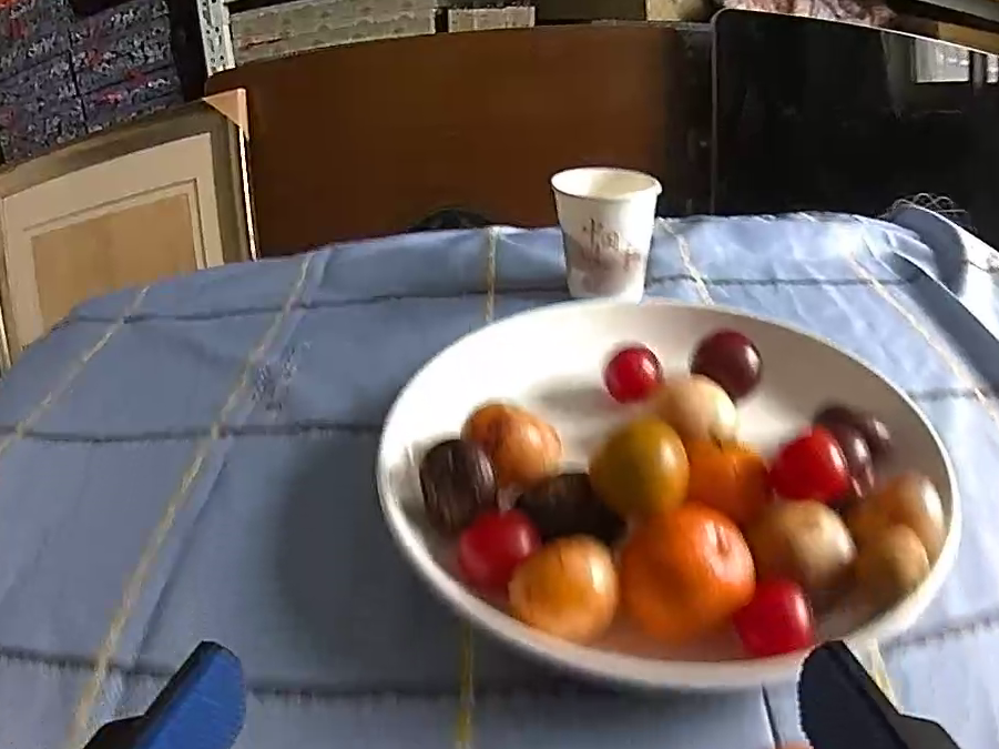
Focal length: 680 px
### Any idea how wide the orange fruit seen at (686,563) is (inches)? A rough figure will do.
2

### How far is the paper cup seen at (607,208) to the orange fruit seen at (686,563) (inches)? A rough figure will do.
11

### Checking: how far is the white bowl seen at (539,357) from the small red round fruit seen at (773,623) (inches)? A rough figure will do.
8

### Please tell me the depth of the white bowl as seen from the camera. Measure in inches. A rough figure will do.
15

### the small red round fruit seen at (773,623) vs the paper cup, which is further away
paper cup

